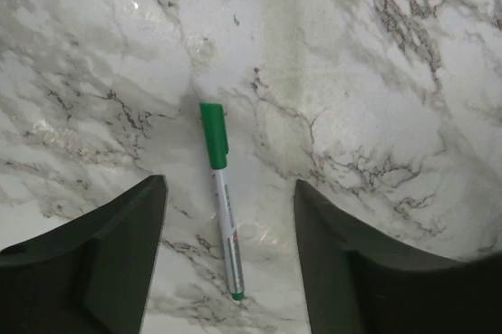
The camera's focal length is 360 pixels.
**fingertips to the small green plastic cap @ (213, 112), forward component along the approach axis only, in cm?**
7.5 centimetres

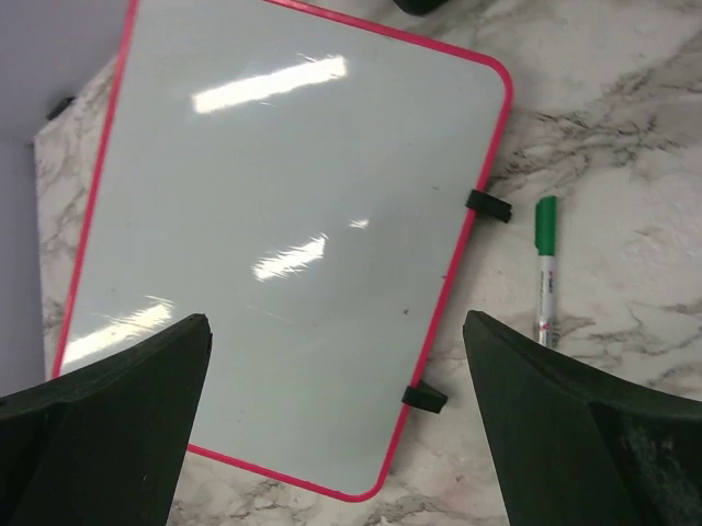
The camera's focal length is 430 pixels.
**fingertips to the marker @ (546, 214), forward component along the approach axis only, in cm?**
13.7 centimetres

